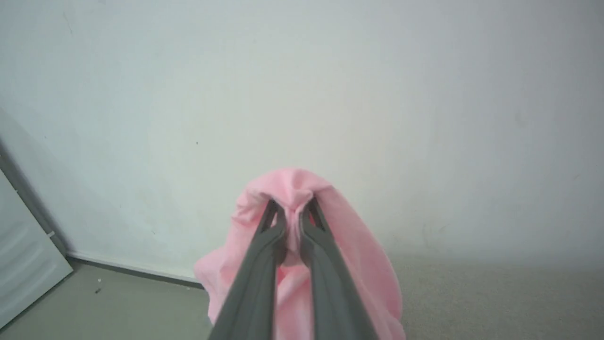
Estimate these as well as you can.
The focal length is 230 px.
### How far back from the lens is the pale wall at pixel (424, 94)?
About 397 millimeters.

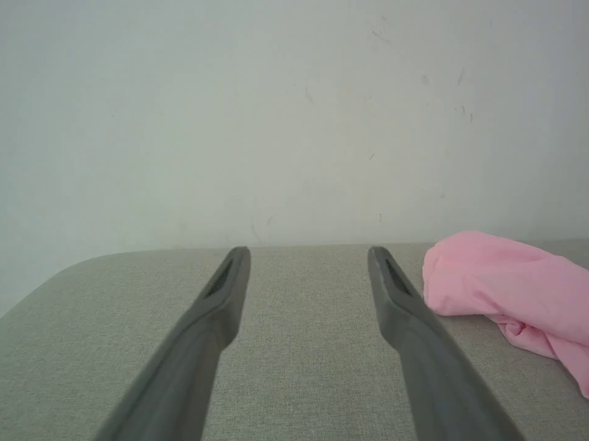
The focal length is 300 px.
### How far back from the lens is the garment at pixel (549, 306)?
About 250 millimeters.

